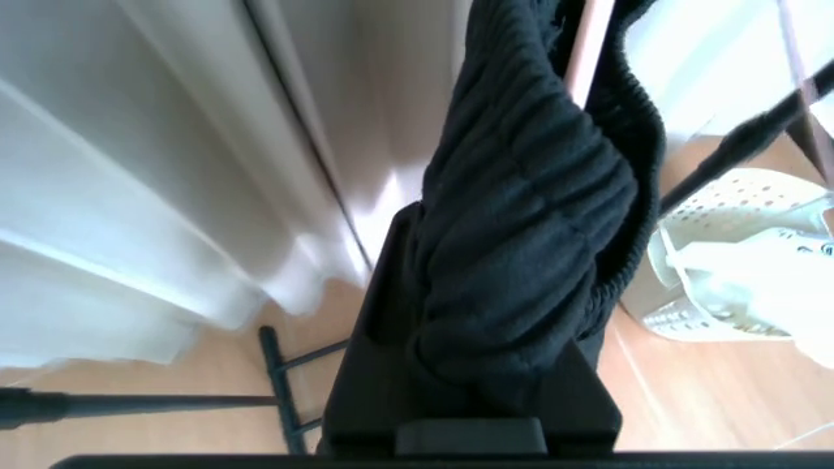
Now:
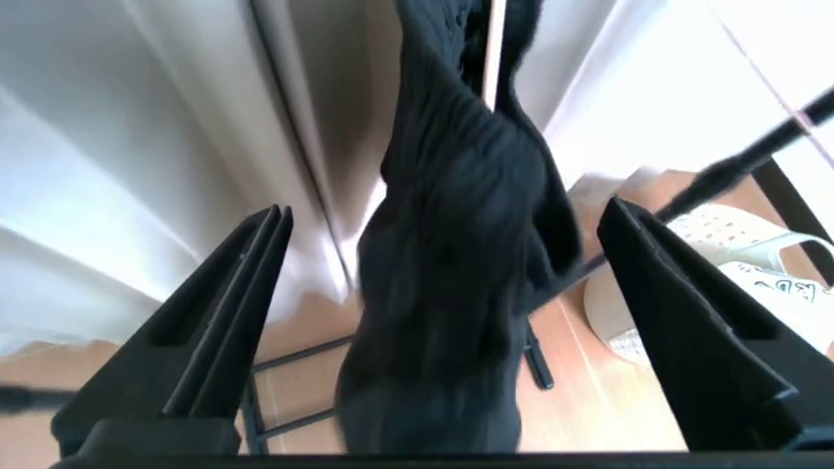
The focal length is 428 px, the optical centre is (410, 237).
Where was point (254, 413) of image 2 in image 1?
[289, 408]
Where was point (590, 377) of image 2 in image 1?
[626, 357]
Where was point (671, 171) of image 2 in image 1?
[700, 135]
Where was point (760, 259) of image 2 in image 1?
[802, 223]
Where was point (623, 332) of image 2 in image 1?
[657, 309]
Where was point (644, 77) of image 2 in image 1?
[662, 40]
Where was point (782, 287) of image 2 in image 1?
[828, 251]
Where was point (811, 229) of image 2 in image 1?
out of view
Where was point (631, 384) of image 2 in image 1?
[668, 361]
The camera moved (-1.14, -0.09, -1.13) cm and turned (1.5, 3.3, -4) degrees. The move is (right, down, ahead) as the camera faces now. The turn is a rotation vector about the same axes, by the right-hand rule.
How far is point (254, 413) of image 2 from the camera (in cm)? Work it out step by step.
In image 1: (289, 408)
Lens distortion: small
Without the rotation = (289, 408) rotated by (-1.5, -3.3, 4) degrees = (248, 415)
Disparity in x = 248 − 254 = -6 px, too small to triangulate
Estimated depth ≈ 113.5 cm
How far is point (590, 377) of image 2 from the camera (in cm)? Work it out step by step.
In image 1: (626, 357)
Lens distortion: small
Without the rotation = (626, 357) rotated by (-1.5, -3.3, 4) degrees = (589, 380)
Disparity in y = 380 − 377 = 3 px, too small to triangulate
Estimated depth ≈ 122.4 cm
